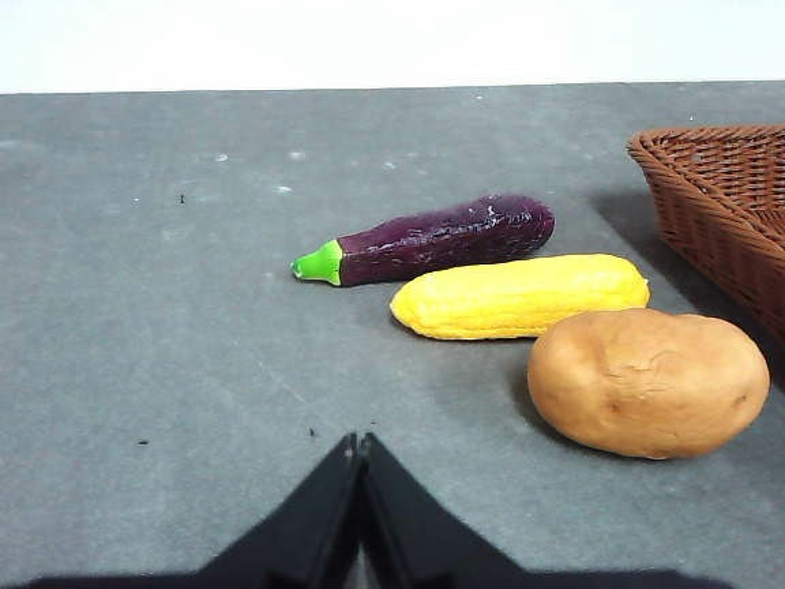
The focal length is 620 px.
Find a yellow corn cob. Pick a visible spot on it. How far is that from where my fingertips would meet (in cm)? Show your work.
Where the fingertips would meet: at (358, 453), depth ~ 13.3 cm
Yellow corn cob: at (519, 296), depth ~ 31.8 cm
Forward = object depth - fingertip depth = 31.8 - 13.3 = 18.5 cm
Right of the fingertips ~ 8.3 cm
Down from the fingertips ~ -4.3 cm
Straight-line distance = sqrt(forward**2 + right**2 + down**2) = sqrt(18.5**2 + 8.3**2 + (-4.3)**2) = 20.7 cm
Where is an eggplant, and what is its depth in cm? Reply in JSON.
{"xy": [438, 236], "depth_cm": 37.4}
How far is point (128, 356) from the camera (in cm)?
31.5
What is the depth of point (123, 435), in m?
0.27
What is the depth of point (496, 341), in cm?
33.7
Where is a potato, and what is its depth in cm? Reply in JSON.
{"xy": [649, 381], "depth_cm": 23.9}
